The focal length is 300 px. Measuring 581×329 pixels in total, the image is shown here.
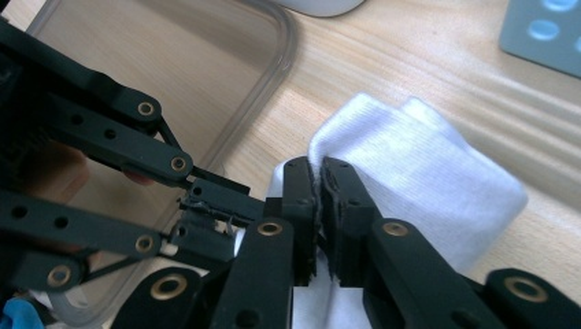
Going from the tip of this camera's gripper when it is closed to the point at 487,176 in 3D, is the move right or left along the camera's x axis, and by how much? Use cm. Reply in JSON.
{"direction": "right", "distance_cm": 4.9}

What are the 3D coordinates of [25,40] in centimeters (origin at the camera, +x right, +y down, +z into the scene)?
(-7.6, -3.5, 8.5)

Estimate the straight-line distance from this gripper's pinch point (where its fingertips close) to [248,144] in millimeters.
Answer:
68

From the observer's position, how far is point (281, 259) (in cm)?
5.6

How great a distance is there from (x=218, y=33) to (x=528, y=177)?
0.192 metres

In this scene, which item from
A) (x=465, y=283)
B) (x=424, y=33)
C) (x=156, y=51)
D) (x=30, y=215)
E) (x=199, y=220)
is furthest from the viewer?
(x=156, y=51)

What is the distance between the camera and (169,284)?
0.055 metres

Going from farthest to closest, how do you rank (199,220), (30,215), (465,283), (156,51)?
(156,51)
(199,220)
(30,215)
(465,283)

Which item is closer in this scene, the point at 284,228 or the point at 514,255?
the point at 284,228

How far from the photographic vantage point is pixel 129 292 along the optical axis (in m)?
0.176

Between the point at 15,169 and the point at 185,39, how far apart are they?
0.519 feet

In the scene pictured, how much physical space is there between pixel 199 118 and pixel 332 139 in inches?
4.98

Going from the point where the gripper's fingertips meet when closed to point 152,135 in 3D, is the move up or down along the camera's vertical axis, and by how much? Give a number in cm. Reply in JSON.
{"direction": "up", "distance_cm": 1.7}

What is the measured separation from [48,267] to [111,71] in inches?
8.08

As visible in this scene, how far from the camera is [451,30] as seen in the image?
14.0cm

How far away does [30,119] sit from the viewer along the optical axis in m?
0.092

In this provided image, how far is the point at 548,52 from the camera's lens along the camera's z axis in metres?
0.112

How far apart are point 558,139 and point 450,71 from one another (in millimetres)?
49

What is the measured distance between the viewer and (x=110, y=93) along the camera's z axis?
3.91 inches

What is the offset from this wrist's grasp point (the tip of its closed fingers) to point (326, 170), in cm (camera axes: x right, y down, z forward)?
(0.2, -0.5, -2.8)

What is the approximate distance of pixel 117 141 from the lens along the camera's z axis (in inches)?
3.83

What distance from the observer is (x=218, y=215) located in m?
0.109

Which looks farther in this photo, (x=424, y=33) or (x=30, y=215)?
(x=424, y=33)

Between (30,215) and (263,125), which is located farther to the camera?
(263,125)

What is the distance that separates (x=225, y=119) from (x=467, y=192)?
0.136 meters

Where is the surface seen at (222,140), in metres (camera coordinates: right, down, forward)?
(-0.040, -0.014, 0.178)

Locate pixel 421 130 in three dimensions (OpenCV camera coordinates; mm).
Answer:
(38, -10, 87)
